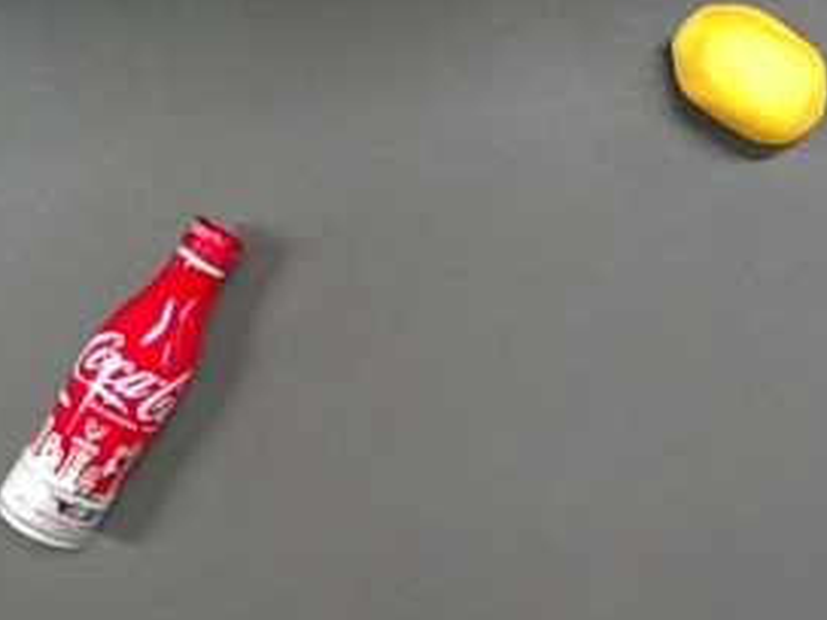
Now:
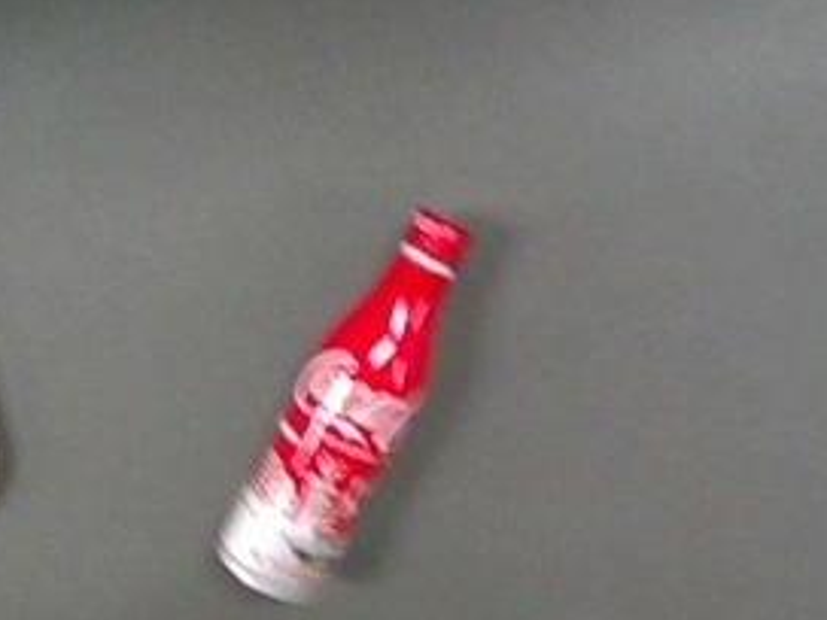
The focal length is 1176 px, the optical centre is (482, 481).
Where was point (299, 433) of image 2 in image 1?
[73, 399]
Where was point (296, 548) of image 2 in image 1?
[57, 497]
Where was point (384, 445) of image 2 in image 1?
[144, 415]
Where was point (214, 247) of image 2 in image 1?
[26, 233]
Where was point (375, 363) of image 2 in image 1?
[144, 345]
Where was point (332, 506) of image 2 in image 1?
[93, 464]
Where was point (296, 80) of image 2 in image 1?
[110, 97]
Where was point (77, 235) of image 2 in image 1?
out of view
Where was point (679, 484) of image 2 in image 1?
[416, 486]
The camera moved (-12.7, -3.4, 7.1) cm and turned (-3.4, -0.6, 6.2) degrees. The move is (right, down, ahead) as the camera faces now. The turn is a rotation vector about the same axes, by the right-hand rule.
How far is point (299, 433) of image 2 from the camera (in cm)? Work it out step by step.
Match in image 1: (73, 399)
Lens distortion: small
Without the rotation = (73, 399) rotated by (3.4, 0.6, -6.2) degrees = (75, 373)
Parallax in x = 75 - 299 = -224 px
Pixels from centre = 75 - 482 = -407 px
Depth = (focal length × move right - pixels from centre × move ahead) / parallax = (1176 × (-12.7) - (-407) × 7.1) / (-224) = (-14935.2 - (-2889.7)) / (-224) = -12045.5 / (-224) = 53.8 cm
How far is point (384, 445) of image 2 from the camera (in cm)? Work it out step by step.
Match in image 1: (144, 415)
Lens distortion: small
Without the rotation = (144, 415) rotated by (3.4, 0.6, -6.2) degrees = (147, 381)
Parallax in x = 147 - 384 = -237 px
Pixels from centre = 147 - 482 = -335 px
Depth = (focal length × move right - pixels from centre × move ahead) / parallax = (1176 × (-12.7) - (-335) × 7.1) / (-237) = (-14935.2 - (-2378.5)) / (-237) = -12556.7 / (-237) = 53.0 cm
